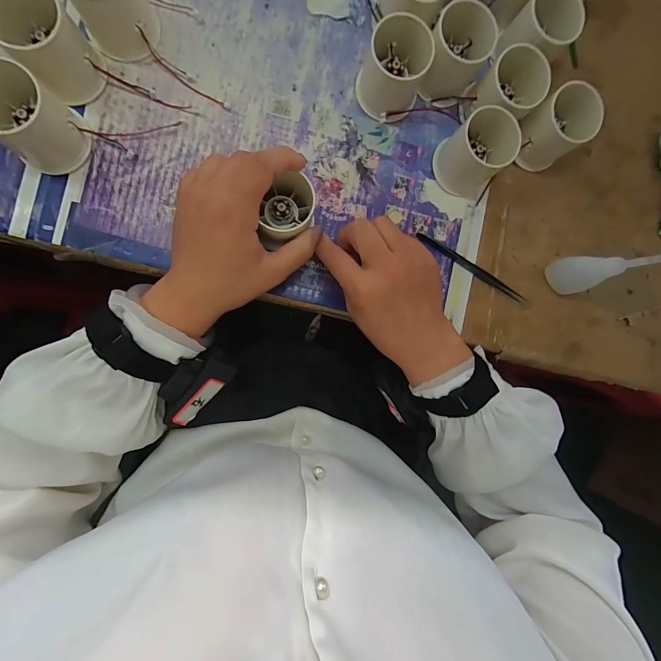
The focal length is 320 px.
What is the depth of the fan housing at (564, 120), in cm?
29.9
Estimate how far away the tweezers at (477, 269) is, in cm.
30.6
